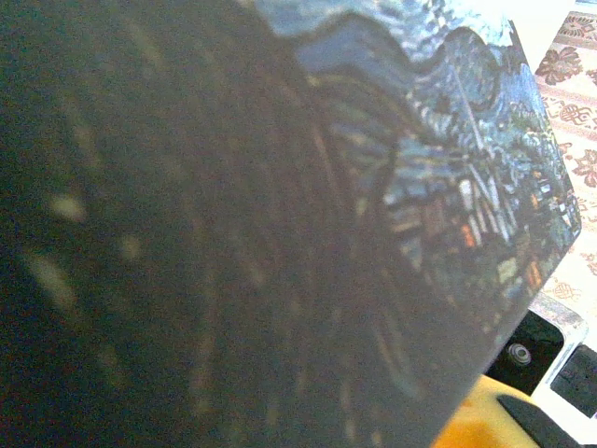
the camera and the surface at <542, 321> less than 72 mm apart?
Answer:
Nope
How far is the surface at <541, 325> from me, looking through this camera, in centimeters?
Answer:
14.7 cm
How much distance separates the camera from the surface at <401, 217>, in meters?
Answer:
0.055 m
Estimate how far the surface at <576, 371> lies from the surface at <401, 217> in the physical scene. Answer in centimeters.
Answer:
14.0 cm
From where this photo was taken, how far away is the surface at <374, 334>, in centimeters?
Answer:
4.9 cm
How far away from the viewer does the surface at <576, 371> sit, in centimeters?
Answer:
14.1 cm
